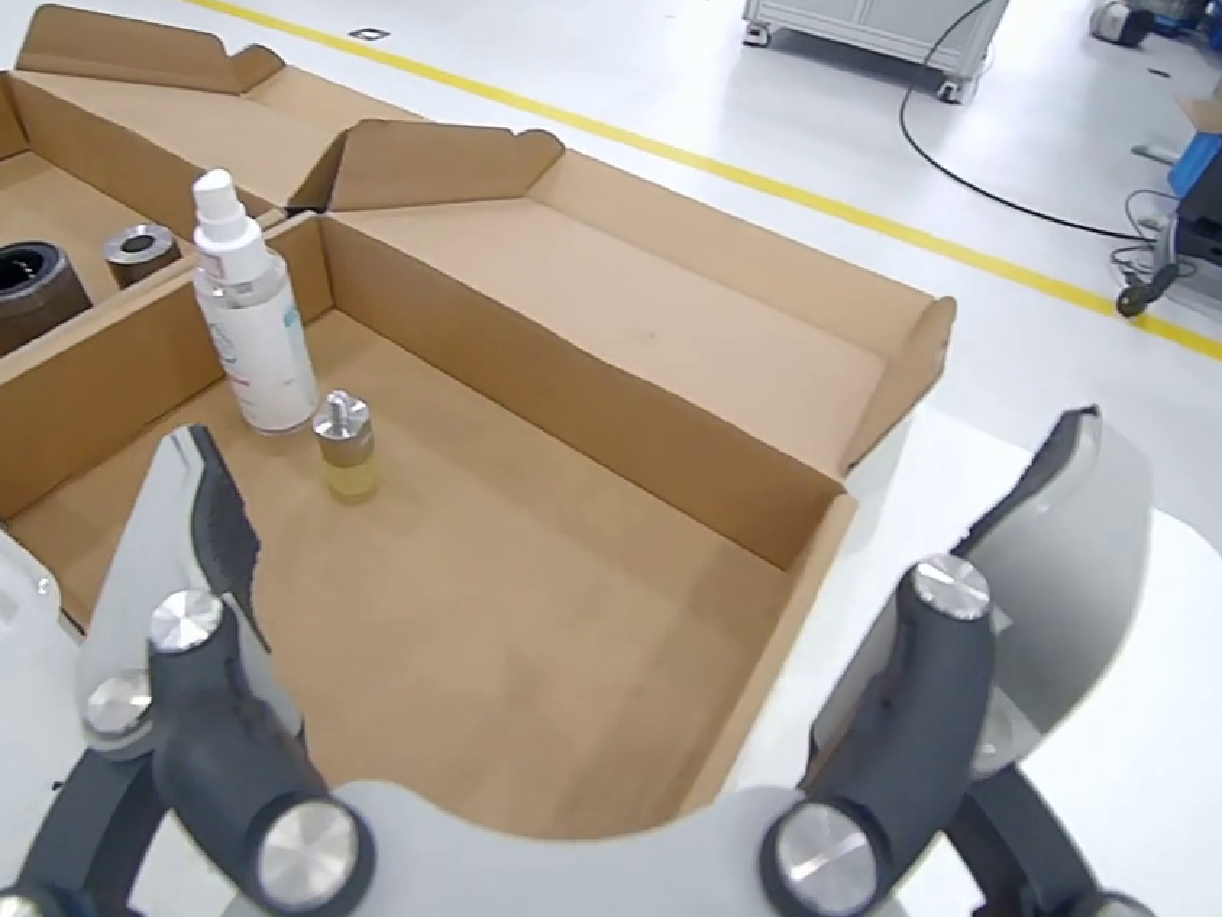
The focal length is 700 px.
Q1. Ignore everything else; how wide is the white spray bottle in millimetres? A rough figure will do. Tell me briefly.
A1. Close to 41 millimetres.

